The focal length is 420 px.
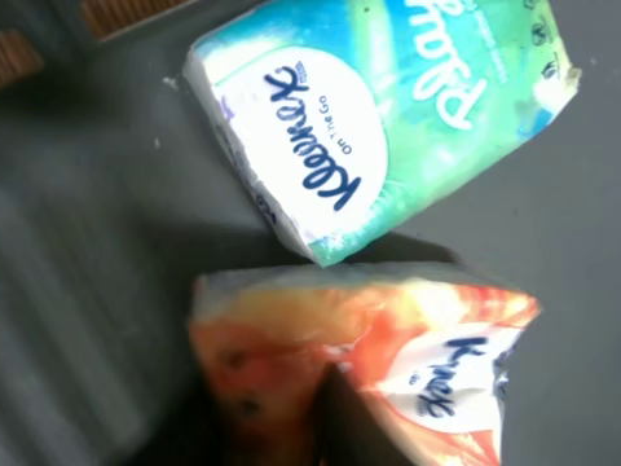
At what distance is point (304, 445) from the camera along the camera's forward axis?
0.267ft

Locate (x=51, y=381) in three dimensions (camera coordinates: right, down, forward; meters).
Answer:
(-0.062, 0.036, 0.095)

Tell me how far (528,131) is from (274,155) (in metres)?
0.057

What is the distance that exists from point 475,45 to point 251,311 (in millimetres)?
69

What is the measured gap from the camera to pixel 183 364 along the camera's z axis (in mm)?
103

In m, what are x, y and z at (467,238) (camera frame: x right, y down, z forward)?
(0.044, 0.002, 0.122)

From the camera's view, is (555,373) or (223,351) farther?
(555,373)

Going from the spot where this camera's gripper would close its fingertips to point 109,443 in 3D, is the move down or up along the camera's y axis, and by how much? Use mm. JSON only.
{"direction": "down", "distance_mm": 18}

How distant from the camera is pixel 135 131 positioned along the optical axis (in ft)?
0.317

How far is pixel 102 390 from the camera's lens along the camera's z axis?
9.8 centimetres

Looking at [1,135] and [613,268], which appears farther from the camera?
[613,268]

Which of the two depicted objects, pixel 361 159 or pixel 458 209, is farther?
pixel 458 209

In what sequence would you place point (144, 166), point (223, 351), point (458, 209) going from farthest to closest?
point (458, 209) → point (144, 166) → point (223, 351)

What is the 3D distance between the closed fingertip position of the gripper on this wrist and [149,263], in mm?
40

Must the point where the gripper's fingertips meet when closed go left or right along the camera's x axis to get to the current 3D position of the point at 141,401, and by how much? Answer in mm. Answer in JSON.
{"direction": "left", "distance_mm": 32}

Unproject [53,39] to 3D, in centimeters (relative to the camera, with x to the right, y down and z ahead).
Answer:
(-5.5, -4.2, 8.6)

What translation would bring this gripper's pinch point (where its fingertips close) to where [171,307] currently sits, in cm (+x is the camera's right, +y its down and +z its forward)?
(-2.5, -1.5, 0.7)

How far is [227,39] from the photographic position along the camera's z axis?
78 mm

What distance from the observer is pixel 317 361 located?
0.080 metres

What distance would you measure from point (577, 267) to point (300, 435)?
0.100 metres

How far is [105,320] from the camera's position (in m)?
0.098

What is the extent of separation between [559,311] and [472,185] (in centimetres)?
4.7

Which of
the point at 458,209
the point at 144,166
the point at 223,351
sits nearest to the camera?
the point at 223,351

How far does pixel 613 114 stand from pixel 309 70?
0.104 metres

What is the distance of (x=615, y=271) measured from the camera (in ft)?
0.441

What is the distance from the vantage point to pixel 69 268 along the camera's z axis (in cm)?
9.5

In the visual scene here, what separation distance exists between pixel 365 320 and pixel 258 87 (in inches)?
1.95
